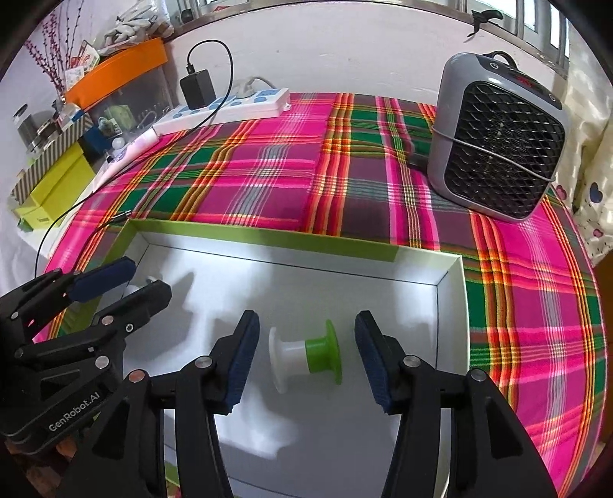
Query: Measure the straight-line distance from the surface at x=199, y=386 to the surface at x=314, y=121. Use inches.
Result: Estimated: 12.2 inches.
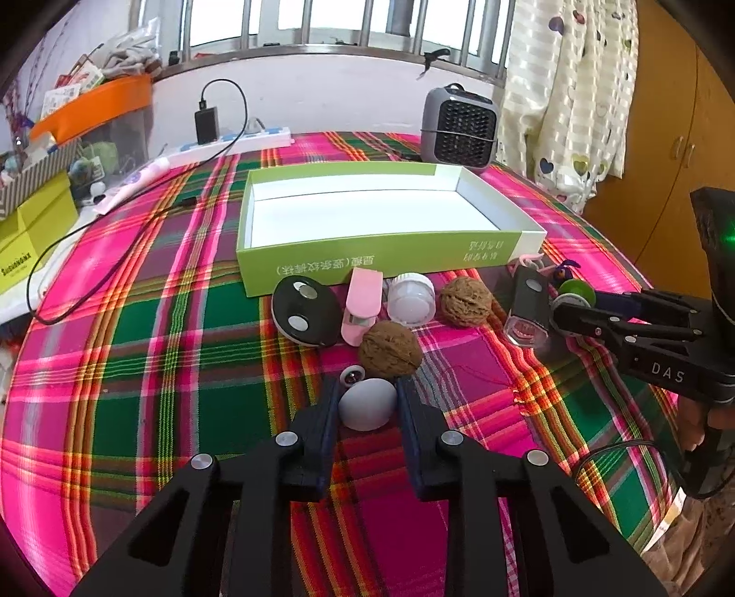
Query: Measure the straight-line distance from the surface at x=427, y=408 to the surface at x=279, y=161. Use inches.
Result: Estimated: 15.2 inches.
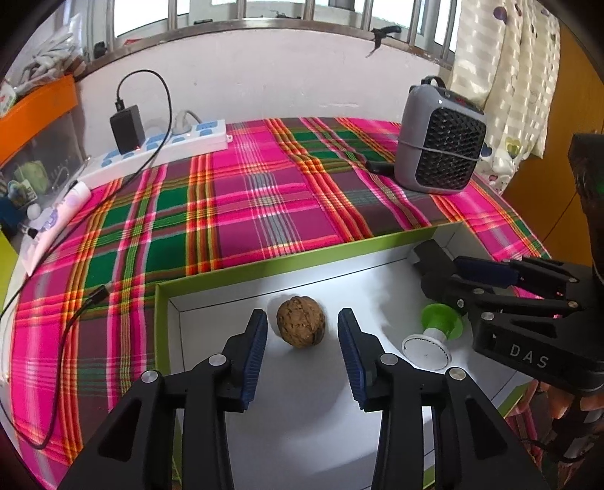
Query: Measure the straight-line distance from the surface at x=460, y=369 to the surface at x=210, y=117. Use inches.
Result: Estimated: 21.1 inches.
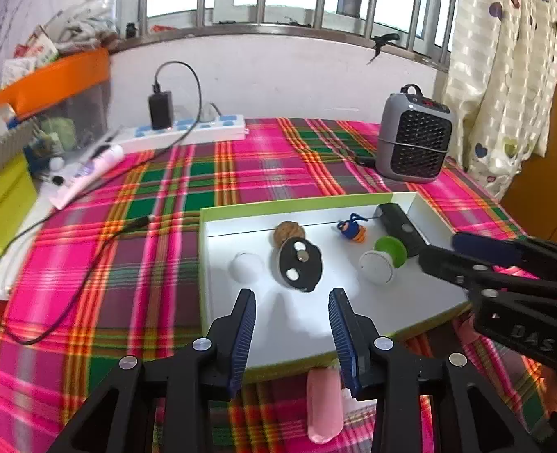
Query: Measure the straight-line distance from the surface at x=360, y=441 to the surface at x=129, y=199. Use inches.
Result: Estimated: 13.4 inches.
